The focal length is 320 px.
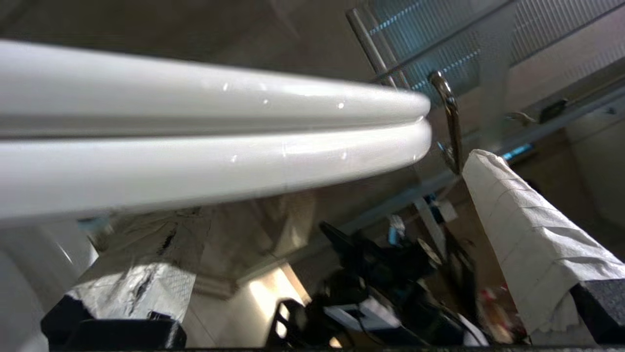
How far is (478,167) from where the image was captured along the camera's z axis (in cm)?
11.9
